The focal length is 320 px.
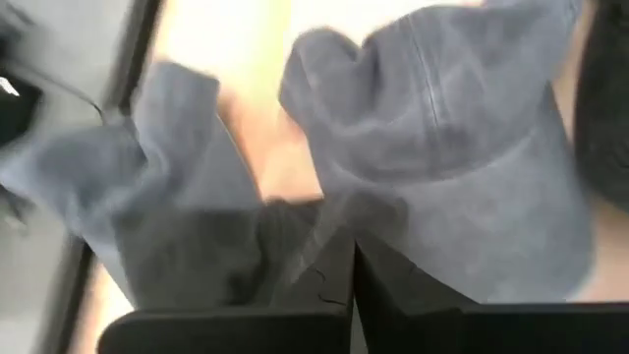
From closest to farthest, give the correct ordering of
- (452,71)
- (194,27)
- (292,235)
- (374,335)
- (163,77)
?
(374,335)
(452,71)
(292,235)
(163,77)
(194,27)

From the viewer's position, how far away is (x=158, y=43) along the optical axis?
330 mm

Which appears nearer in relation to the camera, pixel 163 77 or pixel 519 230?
pixel 519 230

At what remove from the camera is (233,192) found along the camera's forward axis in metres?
0.242

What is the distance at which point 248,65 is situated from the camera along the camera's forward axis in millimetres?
287

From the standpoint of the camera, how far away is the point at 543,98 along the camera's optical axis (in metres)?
0.161

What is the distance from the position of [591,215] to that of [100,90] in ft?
1.465

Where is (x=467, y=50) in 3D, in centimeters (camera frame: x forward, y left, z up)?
(14.9, -7.1, 6.1)

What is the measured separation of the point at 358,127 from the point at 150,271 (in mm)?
166

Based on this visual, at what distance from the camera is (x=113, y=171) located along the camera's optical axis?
0.247m

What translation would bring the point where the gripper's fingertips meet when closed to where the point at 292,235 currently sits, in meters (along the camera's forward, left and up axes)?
(0.099, 0.026, -0.017)

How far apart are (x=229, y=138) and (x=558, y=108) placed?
0.230 metres

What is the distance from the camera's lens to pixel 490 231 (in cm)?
15.6

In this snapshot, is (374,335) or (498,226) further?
(498,226)

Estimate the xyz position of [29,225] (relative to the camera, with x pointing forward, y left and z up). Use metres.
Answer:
(0.338, 0.309, -0.049)

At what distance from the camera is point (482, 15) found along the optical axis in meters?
0.145

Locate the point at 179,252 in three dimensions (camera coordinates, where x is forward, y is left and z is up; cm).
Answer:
(21.3, 9.3, -4.9)

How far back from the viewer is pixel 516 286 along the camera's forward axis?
0.155 metres

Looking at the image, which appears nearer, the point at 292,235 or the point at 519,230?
the point at 519,230

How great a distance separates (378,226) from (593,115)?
135 millimetres

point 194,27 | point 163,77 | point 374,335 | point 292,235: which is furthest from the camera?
point 194,27

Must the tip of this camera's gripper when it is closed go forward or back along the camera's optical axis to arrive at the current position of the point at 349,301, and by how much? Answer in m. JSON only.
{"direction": "back", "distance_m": 0.048}

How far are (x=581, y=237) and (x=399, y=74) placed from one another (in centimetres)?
12.8

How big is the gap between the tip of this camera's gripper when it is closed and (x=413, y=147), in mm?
73

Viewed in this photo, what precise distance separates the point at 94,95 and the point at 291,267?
0.313 m

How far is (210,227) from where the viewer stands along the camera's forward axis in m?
0.221

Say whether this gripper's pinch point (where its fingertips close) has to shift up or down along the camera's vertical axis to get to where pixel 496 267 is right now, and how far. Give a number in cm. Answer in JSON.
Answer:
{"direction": "down", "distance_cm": 2.4}
